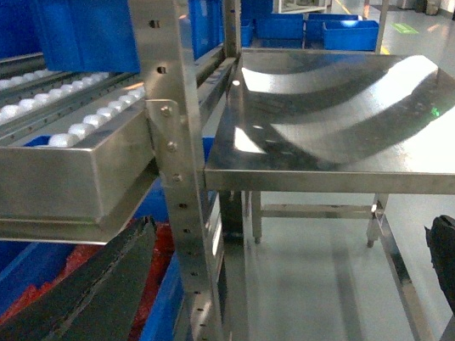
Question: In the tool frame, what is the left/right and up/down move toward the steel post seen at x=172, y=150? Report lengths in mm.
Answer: 121 mm left and 146 mm down

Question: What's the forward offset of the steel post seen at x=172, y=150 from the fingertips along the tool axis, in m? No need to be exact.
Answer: 0.29 m

